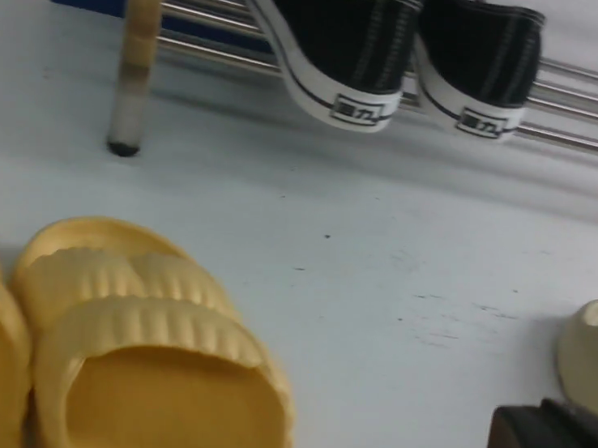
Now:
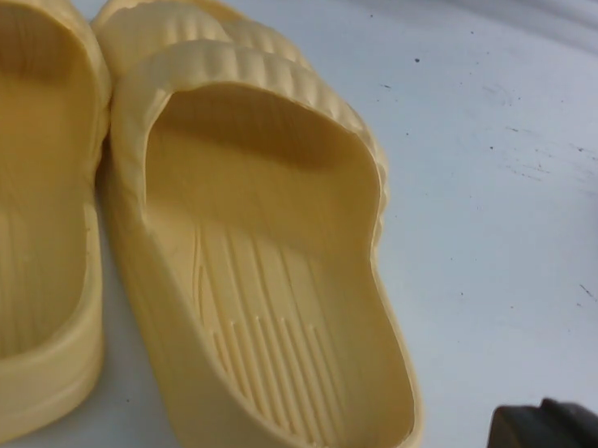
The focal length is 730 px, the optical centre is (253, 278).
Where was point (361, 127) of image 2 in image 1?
[261, 359]
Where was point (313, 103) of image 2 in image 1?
[213, 349]
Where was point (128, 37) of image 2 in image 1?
[47, 291]
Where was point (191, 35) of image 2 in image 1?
[103, 289]
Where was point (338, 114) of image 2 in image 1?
[237, 354]
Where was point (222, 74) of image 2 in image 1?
[128, 338]
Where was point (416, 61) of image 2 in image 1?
[329, 237]
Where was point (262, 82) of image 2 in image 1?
[165, 339]
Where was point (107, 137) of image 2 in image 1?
[31, 390]
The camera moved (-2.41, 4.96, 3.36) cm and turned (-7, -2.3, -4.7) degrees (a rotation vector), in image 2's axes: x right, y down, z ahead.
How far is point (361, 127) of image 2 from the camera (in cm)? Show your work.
In image 1: (261, 359)
Lens distortion: small
With the camera's turn undone = (261, 359) rotated by (7, 2.3, 4.7) degrees = (287, 271)
Disparity in y = 271 - 127 = 144 px
Pixels from centre = 271 - 278 = -7 px
Depth = (focal length * move down - pixels from centre * move ahead) / disparity = (730 * 4.96 - (-7) * 3.36) / 144 = (3620.8 - (-23.52)) / 144 = 3644.32 / 144 = 25.3 cm
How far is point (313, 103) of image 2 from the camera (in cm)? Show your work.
In image 1: (213, 349)
Lens distortion: small
With the camera's turn undone = (213, 349) rotated by (7, 2.3, 4.7) degrees = (240, 257)
Disparity in y = 257 - 103 = 154 px
Pixels from centre = 257 - 278 = -21 px
Depth = (focal length * move down - pixels from centre * move ahead) / disparity = (730 * 4.96 - (-21) * 3.36) / 154 = (3620.8 - (-70.56)) / 154 = 3691.36 / 154 = 24.0 cm
